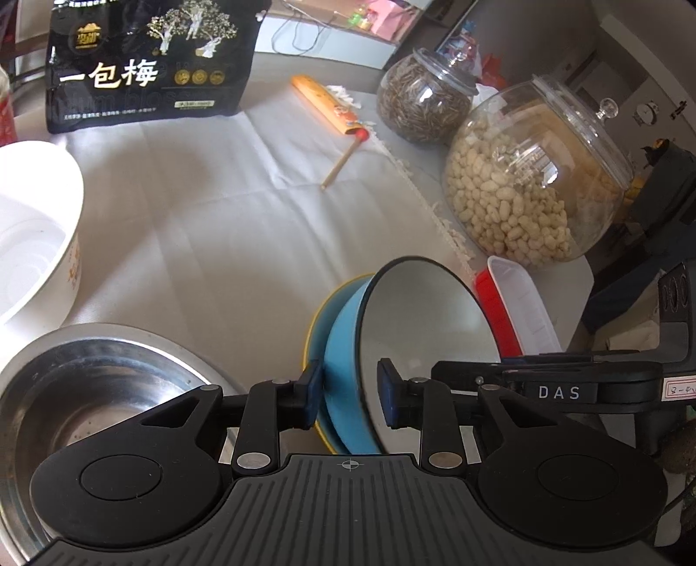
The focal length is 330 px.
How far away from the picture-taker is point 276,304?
0.839 feet

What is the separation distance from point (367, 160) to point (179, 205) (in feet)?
0.840

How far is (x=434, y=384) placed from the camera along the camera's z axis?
9.8cm

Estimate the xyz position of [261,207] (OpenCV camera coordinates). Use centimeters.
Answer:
(-8.3, -7.6, 29.6)

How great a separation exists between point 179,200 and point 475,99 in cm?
50.1

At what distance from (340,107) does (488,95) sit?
32.1 centimetres

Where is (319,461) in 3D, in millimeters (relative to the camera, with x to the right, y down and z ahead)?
(-6, 36, 60)

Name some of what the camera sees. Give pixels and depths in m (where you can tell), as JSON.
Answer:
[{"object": "black snack bag", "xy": [144, 65], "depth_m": 0.224}, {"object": "steel bowl", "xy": [87, 392], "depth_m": 0.137}, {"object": "blue bowl", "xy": [346, 348]}, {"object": "white paper bowl", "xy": [39, 227]}, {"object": "white tablecloth", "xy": [209, 209], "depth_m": 0.268}]

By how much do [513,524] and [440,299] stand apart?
0.169m

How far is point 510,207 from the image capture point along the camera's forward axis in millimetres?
362

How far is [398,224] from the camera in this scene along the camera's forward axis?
0.375 metres

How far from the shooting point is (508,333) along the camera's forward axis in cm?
32.6

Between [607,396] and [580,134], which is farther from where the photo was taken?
[580,134]

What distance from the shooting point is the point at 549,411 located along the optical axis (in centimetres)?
7.3

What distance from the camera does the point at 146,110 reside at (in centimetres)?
26.4

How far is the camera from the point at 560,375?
0.414 ft

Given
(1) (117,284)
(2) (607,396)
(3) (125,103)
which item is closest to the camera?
(2) (607,396)

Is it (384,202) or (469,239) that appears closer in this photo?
(384,202)
